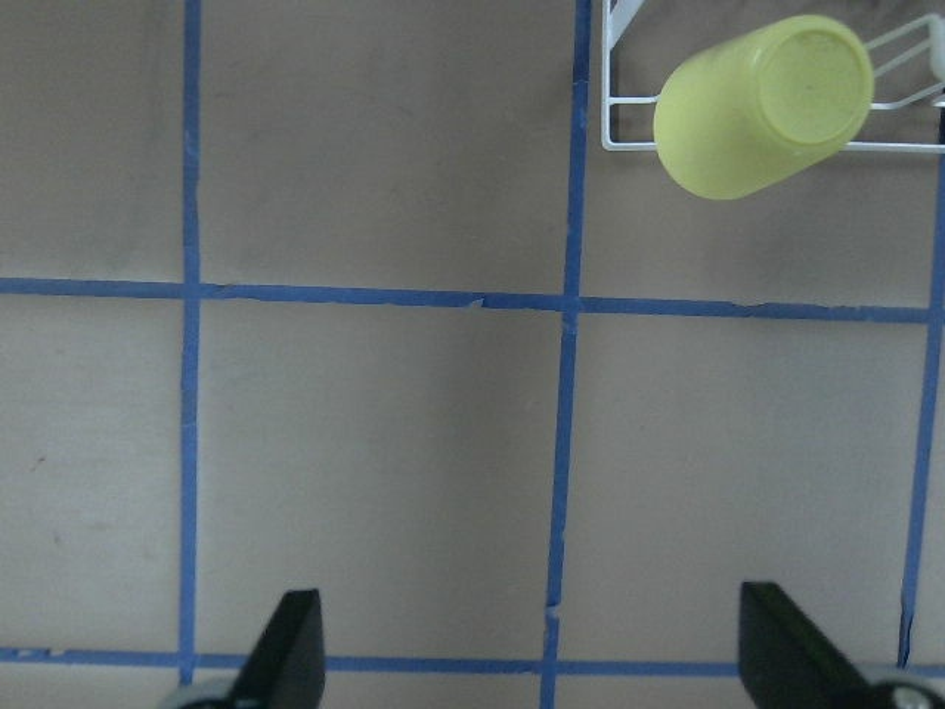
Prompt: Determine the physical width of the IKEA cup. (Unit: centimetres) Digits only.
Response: 6.2

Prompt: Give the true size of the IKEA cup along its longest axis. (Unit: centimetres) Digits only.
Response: 9.9

